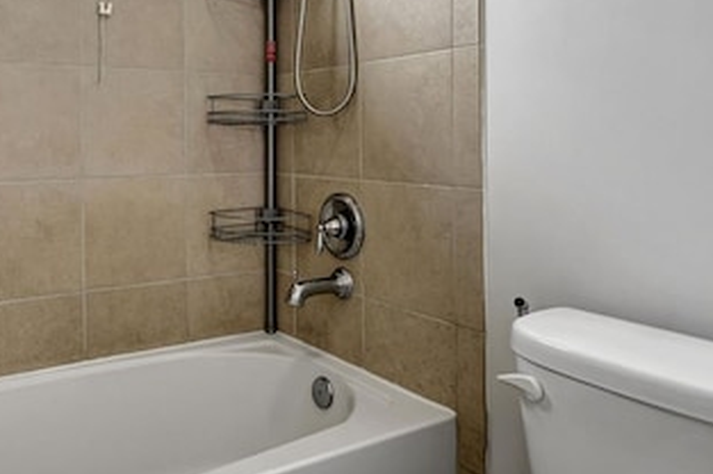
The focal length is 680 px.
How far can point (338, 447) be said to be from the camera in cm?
149

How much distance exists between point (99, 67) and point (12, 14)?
267 mm

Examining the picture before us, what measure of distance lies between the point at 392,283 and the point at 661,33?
2.82ft

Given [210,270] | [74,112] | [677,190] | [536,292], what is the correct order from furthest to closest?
[210,270], [74,112], [536,292], [677,190]

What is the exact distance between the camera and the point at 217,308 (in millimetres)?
2143

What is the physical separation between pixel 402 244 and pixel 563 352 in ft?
2.11

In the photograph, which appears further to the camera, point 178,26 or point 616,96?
point 178,26

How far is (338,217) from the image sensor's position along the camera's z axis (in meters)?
1.93

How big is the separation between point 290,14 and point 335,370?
1.06m

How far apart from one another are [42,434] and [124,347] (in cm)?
32

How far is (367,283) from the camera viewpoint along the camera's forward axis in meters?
1.89

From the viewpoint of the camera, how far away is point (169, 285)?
2.03 metres

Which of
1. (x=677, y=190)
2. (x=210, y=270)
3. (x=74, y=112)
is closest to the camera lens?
(x=677, y=190)

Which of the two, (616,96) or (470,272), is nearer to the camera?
(616,96)

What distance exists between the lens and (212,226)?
2.09m

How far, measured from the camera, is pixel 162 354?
1998mm

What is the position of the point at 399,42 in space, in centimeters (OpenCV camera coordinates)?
(10, -48, 169)

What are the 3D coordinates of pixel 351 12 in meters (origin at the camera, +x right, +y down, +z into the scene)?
(-0.01, -0.60, 1.81)

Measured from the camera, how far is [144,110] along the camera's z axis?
189cm

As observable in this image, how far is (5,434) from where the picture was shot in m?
1.71

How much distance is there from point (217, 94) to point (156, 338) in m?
0.76

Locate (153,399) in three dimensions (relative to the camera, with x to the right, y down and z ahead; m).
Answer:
(-0.58, 0.45, 1.94)

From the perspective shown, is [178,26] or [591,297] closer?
[591,297]
